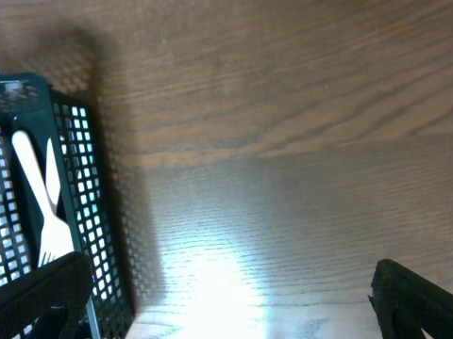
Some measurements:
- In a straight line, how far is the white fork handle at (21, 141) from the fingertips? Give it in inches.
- 13.5 inches
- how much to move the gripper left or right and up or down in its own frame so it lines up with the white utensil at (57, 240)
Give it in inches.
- left 7.6 inches; down 5.6 inches
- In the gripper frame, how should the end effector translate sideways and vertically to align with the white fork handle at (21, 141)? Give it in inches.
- left 9.2 inches; down 1.7 inches
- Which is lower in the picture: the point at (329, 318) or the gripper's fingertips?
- the point at (329, 318)
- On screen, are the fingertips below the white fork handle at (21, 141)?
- yes
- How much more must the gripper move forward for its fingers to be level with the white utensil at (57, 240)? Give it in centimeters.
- 20.0 centimeters
